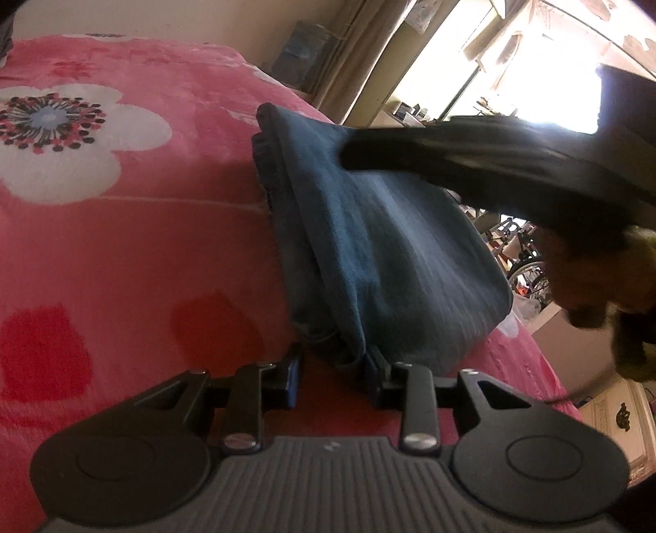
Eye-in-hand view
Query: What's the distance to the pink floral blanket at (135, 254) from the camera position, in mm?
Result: About 137 mm.
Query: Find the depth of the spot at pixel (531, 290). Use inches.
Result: About 64.4 in.
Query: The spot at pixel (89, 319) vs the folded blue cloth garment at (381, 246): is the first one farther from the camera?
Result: No.
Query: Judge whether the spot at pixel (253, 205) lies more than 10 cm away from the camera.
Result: Yes.
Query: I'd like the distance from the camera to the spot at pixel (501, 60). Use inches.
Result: About 61.4 in.
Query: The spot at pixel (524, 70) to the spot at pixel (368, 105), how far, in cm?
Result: About 160.0 cm.
